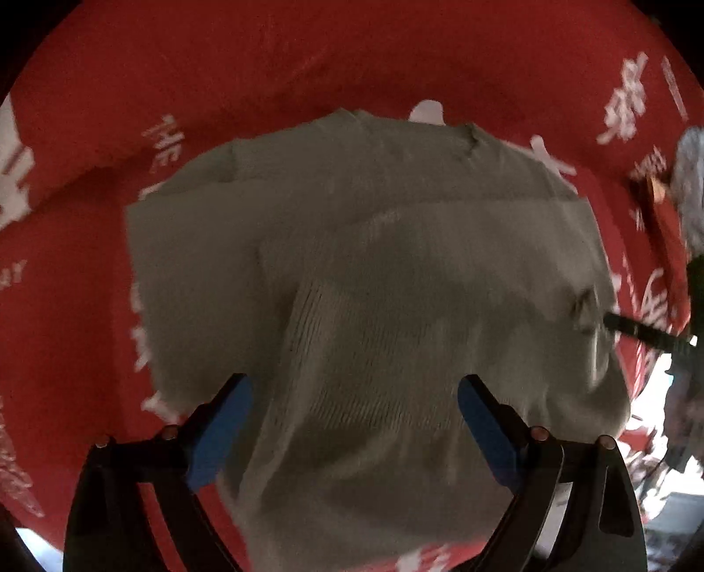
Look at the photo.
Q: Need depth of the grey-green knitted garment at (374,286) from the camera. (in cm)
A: 17.0 cm.
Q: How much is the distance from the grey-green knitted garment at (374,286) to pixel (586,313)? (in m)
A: 0.237 m.
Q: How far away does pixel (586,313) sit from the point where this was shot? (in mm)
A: 210 mm.
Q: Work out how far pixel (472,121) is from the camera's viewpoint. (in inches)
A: 9.4 in.
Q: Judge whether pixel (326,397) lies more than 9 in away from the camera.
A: No.
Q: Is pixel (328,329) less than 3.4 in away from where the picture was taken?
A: No.
